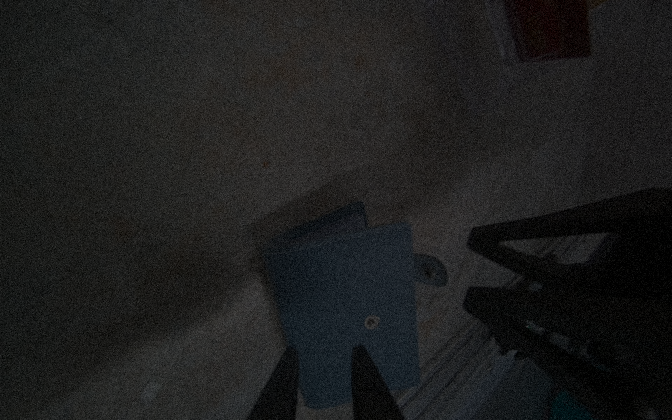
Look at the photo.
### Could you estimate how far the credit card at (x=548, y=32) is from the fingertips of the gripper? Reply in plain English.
The fingertips are 10.3 in from the credit card at (x=548, y=32).

